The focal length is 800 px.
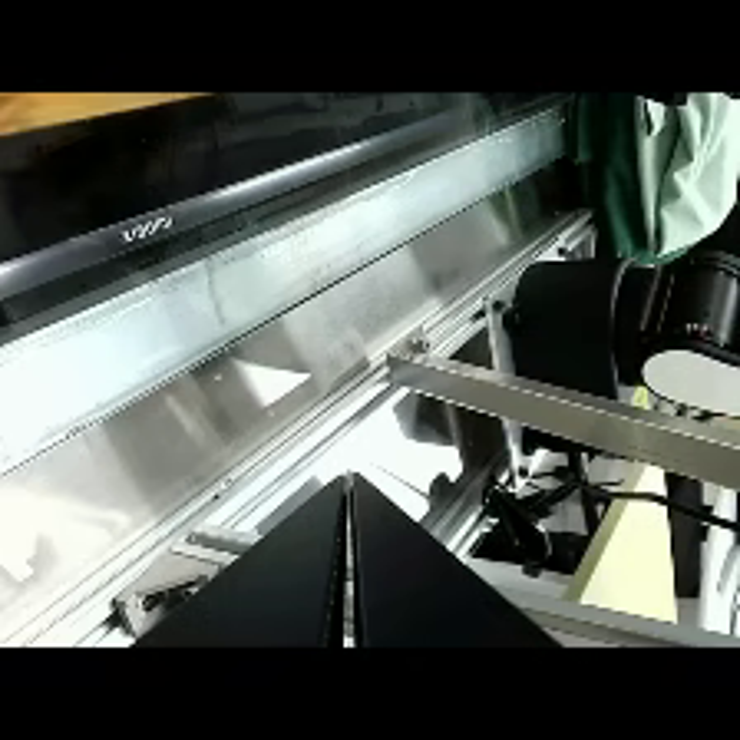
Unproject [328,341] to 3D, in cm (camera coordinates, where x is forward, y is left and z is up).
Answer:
(42.2, 0.8, 2.2)

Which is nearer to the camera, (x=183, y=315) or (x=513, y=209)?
(x=183, y=315)

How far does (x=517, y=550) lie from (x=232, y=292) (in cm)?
31.8

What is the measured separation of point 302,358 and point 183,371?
81mm

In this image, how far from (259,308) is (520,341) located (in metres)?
0.255

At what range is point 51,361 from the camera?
28.7cm

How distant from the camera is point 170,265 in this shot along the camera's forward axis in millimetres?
333

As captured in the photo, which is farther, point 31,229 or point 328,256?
point 328,256

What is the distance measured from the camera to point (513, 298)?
22.44 inches

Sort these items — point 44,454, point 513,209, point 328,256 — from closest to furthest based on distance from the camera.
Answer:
point 44,454 < point 328,256 < point 513,209

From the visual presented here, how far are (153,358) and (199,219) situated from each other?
0.218ft

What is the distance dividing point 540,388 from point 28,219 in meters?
0.229

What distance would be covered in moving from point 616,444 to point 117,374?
20.6 centimetres

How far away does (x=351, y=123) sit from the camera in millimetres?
437

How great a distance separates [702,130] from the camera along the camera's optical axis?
664mm

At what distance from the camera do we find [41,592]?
0.286 meters

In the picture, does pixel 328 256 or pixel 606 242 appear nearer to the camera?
pixel 328 256

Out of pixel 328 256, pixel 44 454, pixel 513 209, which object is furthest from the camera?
pixel 513 209

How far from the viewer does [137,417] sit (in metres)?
0.320

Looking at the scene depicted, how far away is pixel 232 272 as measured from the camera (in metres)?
0.361

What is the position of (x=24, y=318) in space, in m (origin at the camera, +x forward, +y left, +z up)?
(0.283, 0.114, 0.023)

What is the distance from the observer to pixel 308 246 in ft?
1.333

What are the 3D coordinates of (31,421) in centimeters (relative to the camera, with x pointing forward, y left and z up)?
(28.2, 11.1, -1.4)
